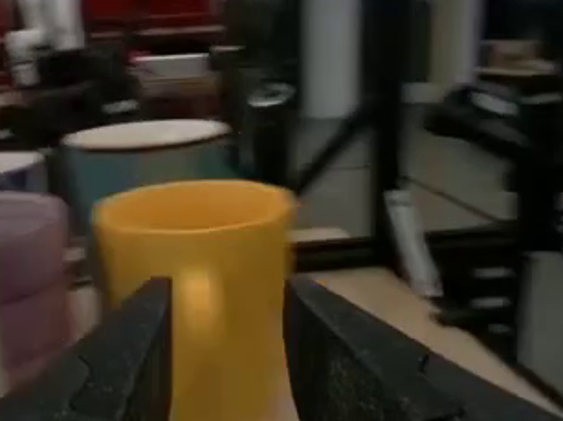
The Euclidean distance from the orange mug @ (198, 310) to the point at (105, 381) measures 6.0 in.
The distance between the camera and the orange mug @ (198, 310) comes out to 8.5 in.
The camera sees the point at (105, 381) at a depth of 2.6 in.
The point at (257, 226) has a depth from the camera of 9.6 in.
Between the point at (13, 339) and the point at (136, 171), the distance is 5.1 in.
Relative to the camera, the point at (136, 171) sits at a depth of 12.6 in.
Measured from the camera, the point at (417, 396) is 2.6 in away.
